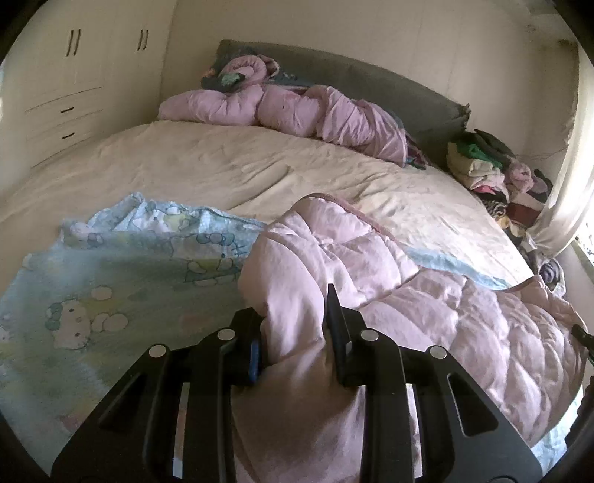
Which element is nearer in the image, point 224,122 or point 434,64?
point 224,122

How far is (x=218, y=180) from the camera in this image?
52.6 cm

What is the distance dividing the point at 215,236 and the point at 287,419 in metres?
0.272

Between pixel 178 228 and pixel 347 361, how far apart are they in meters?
0.330

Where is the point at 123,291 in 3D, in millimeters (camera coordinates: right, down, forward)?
(-216, 68, 219)

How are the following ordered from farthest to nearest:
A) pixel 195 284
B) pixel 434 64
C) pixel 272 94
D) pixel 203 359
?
pixel 434 64
pixel 272 94
pixel 195 284
pixel 203 359

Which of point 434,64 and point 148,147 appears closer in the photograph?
point 148,147

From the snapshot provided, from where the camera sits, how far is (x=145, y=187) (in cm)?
43.9

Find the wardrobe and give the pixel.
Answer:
(55, 93)

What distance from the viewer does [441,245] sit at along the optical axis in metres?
0.499

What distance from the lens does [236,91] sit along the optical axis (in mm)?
1023

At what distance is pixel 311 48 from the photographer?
141.3cm

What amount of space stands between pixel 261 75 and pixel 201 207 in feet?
3.714

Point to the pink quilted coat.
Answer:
(426, 308)

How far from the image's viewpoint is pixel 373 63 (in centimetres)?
140.9

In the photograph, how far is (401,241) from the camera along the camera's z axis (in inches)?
18.04

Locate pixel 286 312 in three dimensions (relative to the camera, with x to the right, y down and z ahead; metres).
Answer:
(-0.004, 0.031, 0.092)

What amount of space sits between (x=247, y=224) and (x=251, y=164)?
334 mm

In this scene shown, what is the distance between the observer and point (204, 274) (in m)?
0.274
